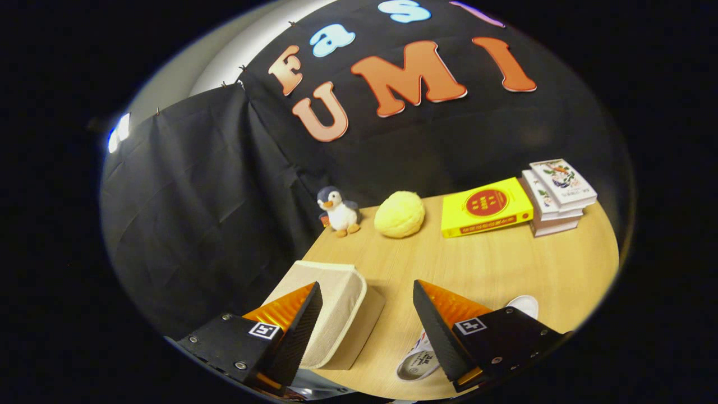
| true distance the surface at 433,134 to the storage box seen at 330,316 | 0.722 meters |
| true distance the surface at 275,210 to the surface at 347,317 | 1.005 meters |
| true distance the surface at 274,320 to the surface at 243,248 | 1.040 meters |
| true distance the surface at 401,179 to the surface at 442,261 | 0.496 meters |
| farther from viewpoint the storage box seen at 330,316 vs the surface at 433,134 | the surface at 433,134 |
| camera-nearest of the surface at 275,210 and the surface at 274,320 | the surface at 274,320 |
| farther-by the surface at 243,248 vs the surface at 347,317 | 0.612 meters |
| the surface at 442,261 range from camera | 0.446 meters |
